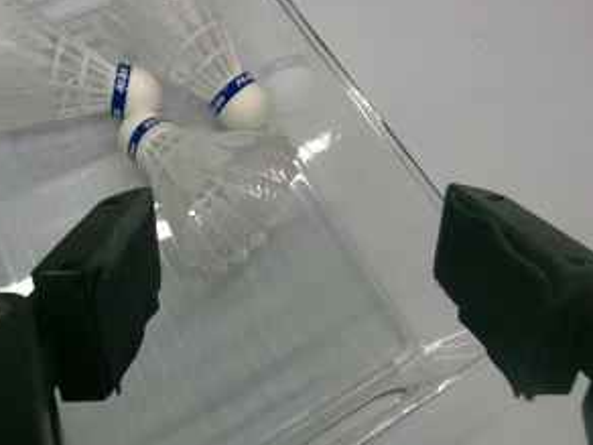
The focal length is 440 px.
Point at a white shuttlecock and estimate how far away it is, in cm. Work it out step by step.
Location: (165, 25)
Edges: (171, 82), (216, 19)
Apparent size = sqrt((216 - 171)^2 + (82 - 19)^2) = 77 px
Physical size: about 3.5 cm
Distance from the camera = focal length * physical size / apparent size = 440 * 3.5 / 77 = 20.0 cm
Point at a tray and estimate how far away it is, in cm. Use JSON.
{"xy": [305, 346], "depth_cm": 19.5}
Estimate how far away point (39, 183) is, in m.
0.21
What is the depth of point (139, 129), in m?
0.19
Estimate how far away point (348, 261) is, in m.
0.21
